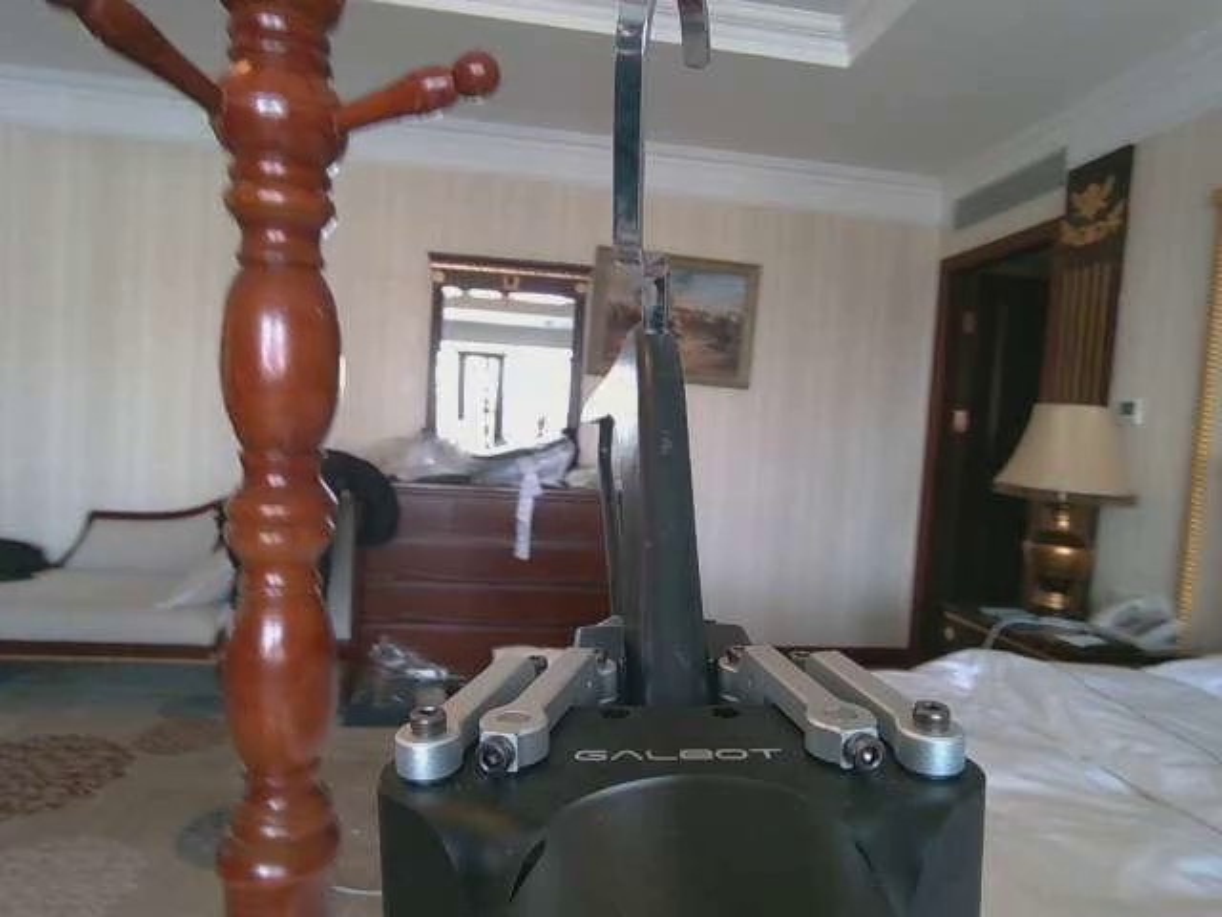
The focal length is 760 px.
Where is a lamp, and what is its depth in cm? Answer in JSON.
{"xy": [1066, 459], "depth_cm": 248.1}
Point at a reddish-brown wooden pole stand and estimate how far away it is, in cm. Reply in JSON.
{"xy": [277, 115], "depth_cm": 48.4}
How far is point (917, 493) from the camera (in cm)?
393.5
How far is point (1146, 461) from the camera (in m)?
2.541
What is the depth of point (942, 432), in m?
3.801
